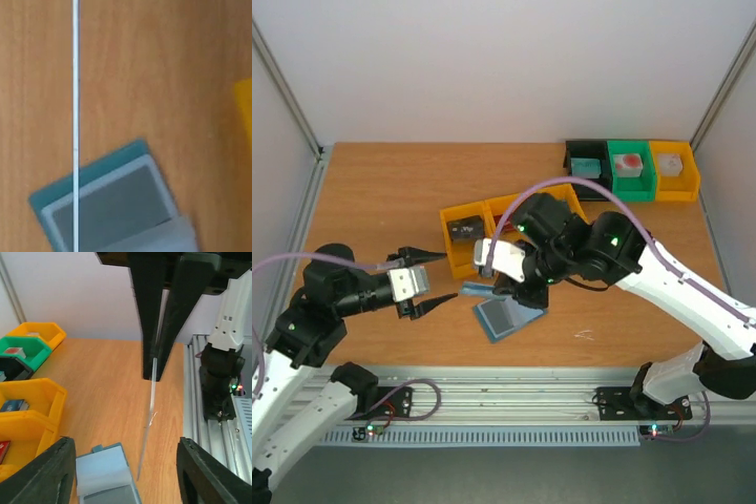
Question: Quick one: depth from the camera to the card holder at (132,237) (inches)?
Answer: 15 inches

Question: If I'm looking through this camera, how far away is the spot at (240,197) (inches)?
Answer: 17 inches

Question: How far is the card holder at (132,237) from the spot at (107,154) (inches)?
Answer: 3 inches

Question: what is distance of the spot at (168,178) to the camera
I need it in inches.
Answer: 16 inches

